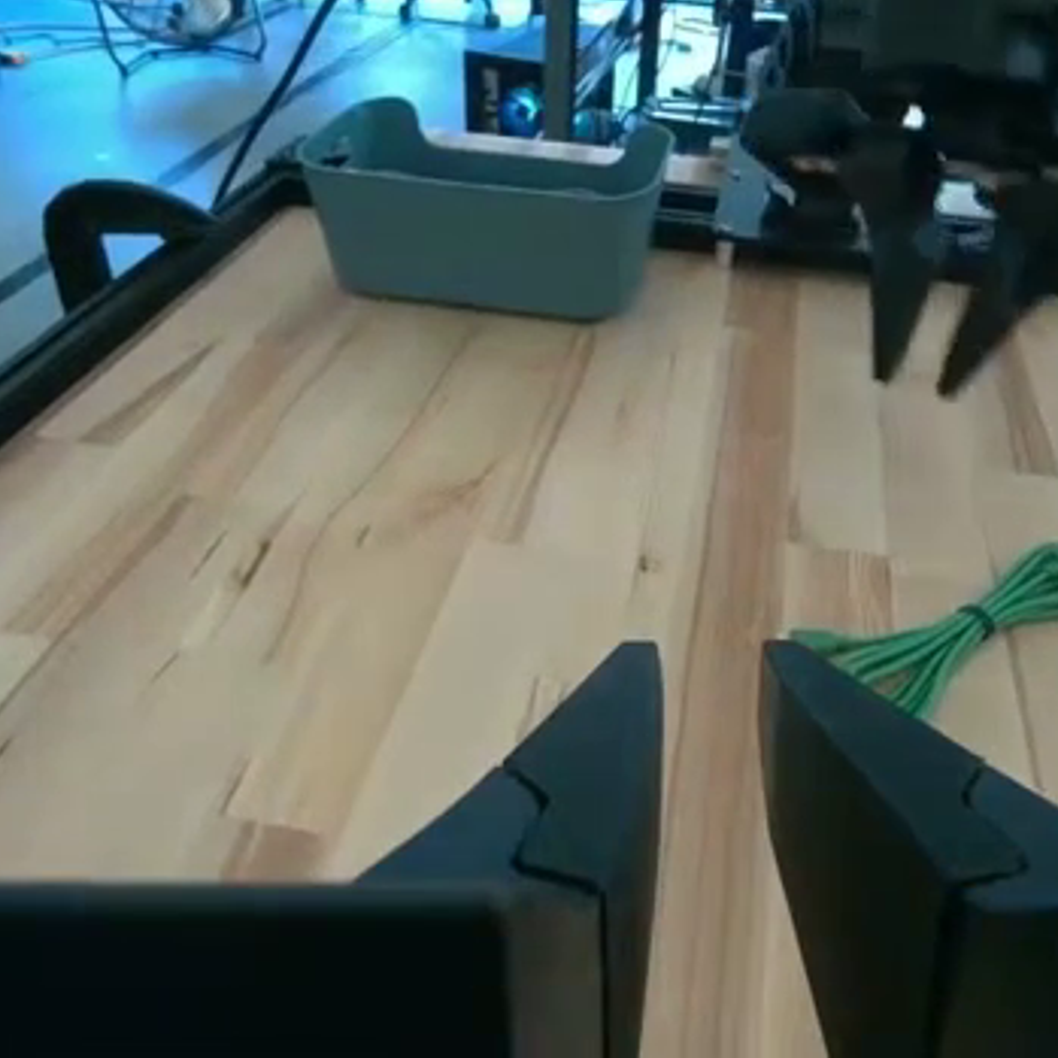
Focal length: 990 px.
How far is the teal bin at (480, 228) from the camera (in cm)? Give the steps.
Physical size ≈ 19.7 cm
Edge pixels: (309, 190), (650, 226)
Size in pixels = √((650 - 309)² + (226 - 190)²) = 343 px
Distance = focal length × physical size / size in pixels = 990 × 19.7 / 343 = 56.9 cm
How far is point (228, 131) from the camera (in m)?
3.524
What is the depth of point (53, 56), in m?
4.162
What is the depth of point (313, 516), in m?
0.433
